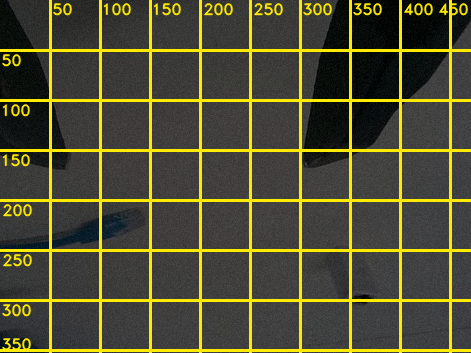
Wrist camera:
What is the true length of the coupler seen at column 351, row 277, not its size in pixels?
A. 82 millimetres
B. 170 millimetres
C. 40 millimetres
C
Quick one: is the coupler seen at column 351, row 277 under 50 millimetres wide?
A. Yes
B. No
A
